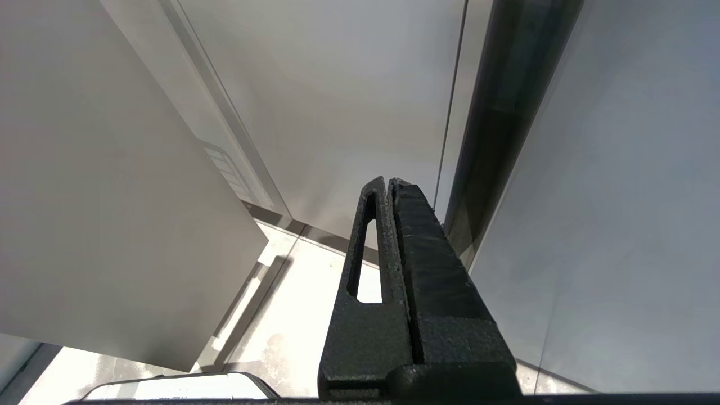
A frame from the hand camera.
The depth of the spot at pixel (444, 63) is 31.4 centimeters.
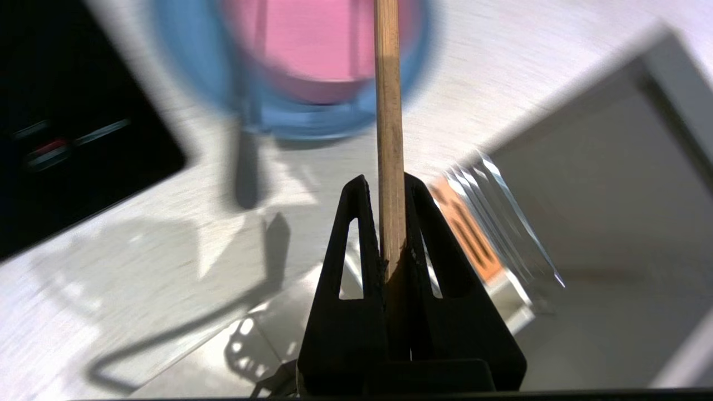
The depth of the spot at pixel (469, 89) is 30.8 centimeters.
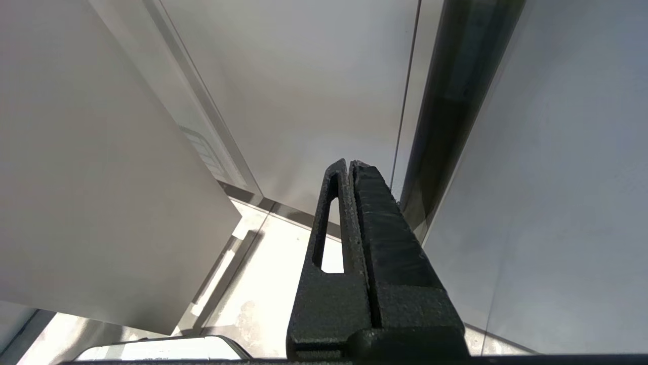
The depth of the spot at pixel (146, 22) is 42.5 centimeters.
